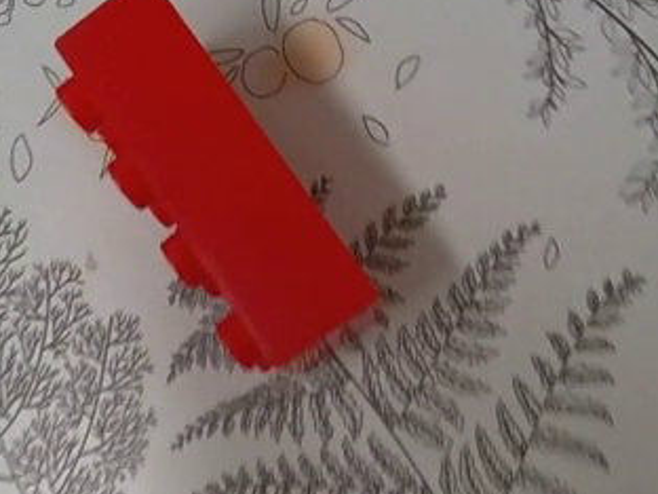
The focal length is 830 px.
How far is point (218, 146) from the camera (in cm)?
12.3
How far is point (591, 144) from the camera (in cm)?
14.7
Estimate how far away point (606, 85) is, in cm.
14.7
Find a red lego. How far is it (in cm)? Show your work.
Position in the image: (252, 239)
Endpoints: (89, 16), (319, 342)
Span in pixels = √((319 - 89)² + (342 - 16)²) = 399 px
True span ≈ 6.2 cm
Distance from the camera = focal length · true span / span in pixels = 830 · 6.2 / 399 = 12.9 cm
